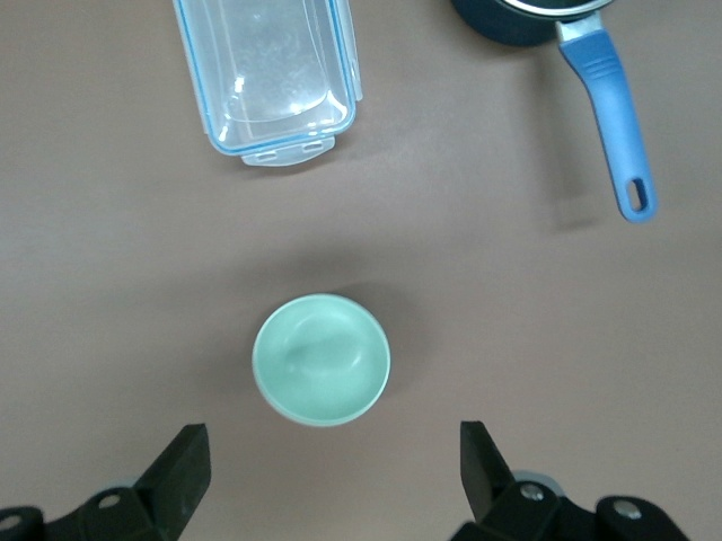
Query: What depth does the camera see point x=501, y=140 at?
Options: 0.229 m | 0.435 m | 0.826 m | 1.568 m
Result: 0.435 m
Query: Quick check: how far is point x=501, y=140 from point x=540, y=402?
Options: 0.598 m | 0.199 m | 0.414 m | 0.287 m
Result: 0.287 m
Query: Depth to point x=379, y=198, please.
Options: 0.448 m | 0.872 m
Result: 0.448 m
